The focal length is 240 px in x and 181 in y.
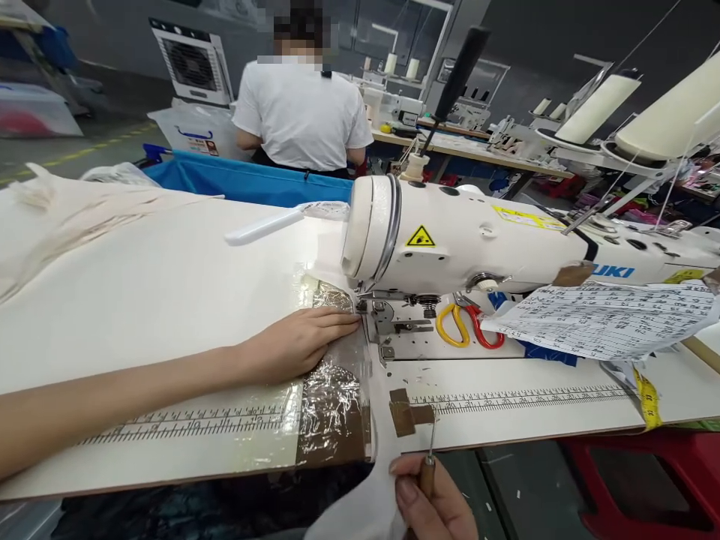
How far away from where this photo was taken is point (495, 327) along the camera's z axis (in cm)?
29.4

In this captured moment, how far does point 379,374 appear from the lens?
0.920ft

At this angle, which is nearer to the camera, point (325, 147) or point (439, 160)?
point (325, 147)

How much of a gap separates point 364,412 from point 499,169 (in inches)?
83.47

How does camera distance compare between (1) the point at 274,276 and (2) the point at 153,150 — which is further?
(2) the point at 153,150

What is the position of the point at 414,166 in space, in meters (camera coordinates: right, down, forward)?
(0.042, -0.106, 0.180)

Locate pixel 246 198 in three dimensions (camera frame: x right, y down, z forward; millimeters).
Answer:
(-333, -286, 750)

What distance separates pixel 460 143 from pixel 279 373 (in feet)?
6.058

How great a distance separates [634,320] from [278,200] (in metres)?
0.819

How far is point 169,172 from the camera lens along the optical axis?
2.399 ft

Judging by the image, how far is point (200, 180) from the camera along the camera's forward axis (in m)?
0.748

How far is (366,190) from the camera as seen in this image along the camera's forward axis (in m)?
0.163

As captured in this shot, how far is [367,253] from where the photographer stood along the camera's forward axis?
0.166m

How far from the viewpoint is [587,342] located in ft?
0.859

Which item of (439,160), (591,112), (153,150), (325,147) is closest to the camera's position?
(591,112)

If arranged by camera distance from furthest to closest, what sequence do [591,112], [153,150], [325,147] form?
[325,147]
[153,150]
[591,112]

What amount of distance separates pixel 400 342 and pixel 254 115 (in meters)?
1.041

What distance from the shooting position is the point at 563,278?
0.188 metres

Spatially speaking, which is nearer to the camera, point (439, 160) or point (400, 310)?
point (400, 310)

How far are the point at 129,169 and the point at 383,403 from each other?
82.0 cm

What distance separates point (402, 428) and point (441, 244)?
0.258 m

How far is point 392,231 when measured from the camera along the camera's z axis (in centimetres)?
15.9

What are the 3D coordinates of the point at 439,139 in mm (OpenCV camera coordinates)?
(470, -1012, 1347)
